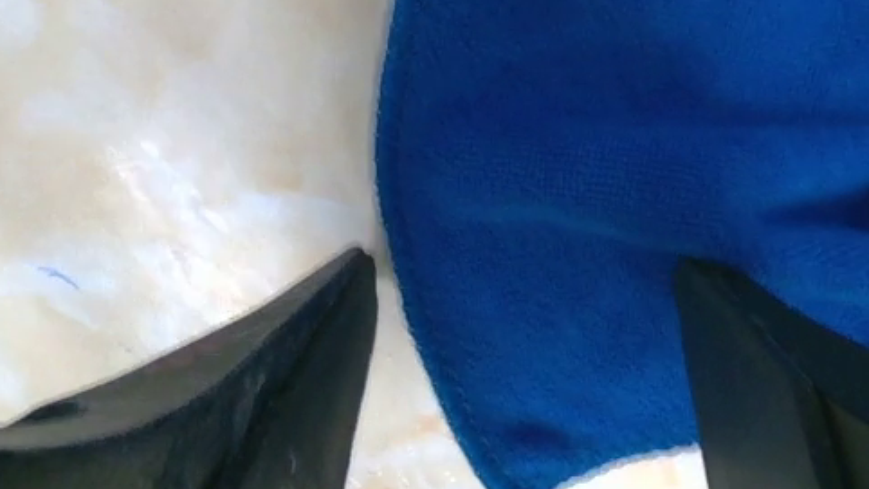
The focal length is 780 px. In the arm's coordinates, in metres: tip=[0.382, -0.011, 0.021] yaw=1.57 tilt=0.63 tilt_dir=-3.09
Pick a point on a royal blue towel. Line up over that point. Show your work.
Royal blue towel: pixel (857, 17)
Spot straight below the gripper: (531, 264)
Error right in the picture ≈ 0.055 m
Error up in the picture ≈ 0.047 m
Picture right, in the arm's axes = (cos(yaw), sin(yaw)) = (cos(1.57), sin(1.57)) = (0.001, 1.000)
Picture up, in the arm's axes = (-sin(yaw), cos(yaw)) = (-1.000, 0.001)
Move = error right * picture right + error up * picture up = 0.055 * (0.001, 1.000) + 0.047 * (-1.000, 0.001) = (-0.047, 0.055) m
Goal = tip + move = (0.382, -0.011) + (-0.047, 0.055) = (0.335, 0.044) m
Distance to move = sqrt((-0.047)^2 + 0.055^2) = 0.072 m
Lined up before the move (within 0.02 m)? 0.072 >= 0.02, so no
